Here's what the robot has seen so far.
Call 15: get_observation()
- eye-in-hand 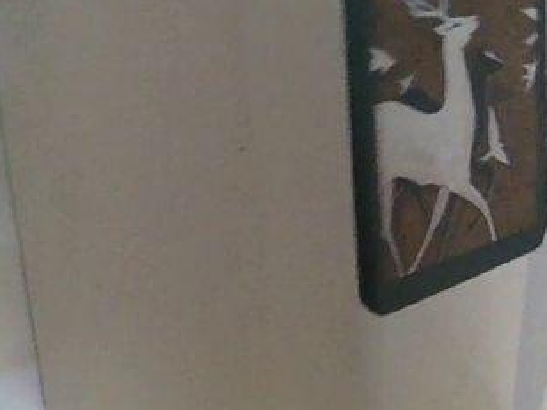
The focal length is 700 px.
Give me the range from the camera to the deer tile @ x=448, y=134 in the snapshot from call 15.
0.075 m, roughly.
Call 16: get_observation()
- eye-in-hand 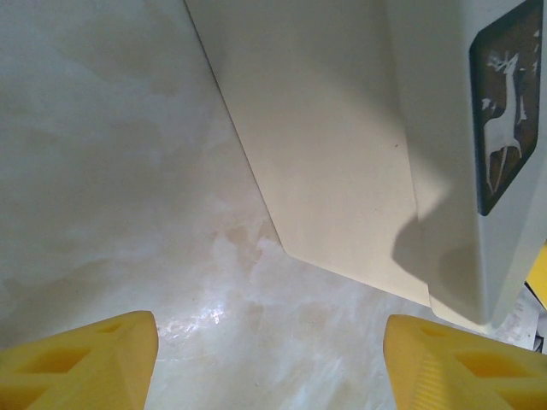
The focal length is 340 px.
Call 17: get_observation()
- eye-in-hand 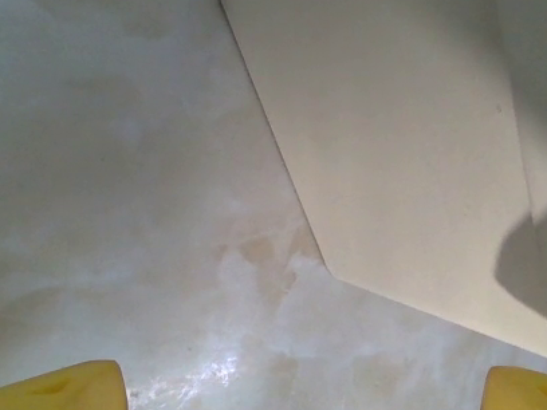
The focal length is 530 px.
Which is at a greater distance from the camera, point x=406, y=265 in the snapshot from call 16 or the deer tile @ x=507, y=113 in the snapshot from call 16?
The more distant is point x=406, y=265 in the snapshot from call 16.
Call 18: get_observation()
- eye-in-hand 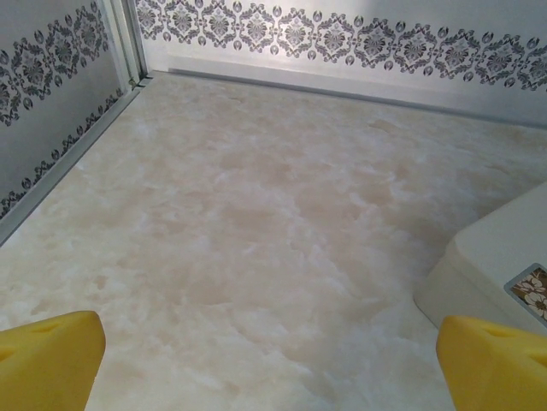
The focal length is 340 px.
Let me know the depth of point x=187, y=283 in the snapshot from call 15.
That's 0.087 m.
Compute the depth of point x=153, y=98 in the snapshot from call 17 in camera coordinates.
0.116 m, roughly.
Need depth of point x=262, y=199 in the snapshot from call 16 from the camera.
Somewhere near 0.142 m.
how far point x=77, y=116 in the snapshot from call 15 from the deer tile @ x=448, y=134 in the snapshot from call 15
That's roughly 0.054 m.
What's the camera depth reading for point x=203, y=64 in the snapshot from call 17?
About 0.122 m.
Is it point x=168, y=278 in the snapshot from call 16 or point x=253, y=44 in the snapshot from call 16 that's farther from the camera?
Probably point x=168, y=278 in the snapshot from call 16.
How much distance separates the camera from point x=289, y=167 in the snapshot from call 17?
Approximately 0.138 m.
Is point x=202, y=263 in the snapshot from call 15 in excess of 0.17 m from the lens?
no
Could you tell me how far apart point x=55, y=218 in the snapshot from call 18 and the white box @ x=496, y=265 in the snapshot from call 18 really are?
Roughly 0.389 m in a straight line.
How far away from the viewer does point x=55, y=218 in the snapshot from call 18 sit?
The camera is 0.340 m from point x=55, y=218 in the snapshot from call 18.
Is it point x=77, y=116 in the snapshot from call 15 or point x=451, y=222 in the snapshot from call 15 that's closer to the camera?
Point x=451, y=222 in the snapshot from call 15 is nearer.
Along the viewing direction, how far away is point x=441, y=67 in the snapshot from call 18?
Depth: 0.502 m.
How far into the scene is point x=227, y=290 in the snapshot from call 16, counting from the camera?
About 0.137 m from the camera.
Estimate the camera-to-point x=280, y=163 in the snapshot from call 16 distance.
Maybe 0.117 m.
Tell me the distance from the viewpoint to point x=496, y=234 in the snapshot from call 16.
I'd estimate 0.081 m.
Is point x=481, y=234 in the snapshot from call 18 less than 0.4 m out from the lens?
yes
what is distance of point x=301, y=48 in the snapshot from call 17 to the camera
Estimated at 0.107 m.
